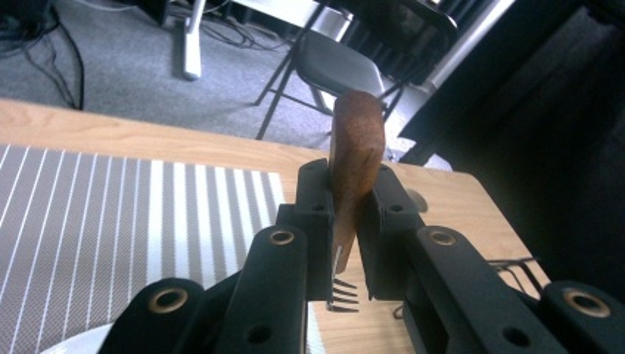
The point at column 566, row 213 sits 1.18 m from the camera.
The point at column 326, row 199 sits 0.08 m from the camera.
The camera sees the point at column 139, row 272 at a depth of 0.27 m.
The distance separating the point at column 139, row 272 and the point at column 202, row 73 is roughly 1.40 m.
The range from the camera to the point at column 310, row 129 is 1.59 m.
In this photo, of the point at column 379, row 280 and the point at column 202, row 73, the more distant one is the point at column 202, row 73.
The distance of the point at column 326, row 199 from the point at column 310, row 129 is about 1.53 m.
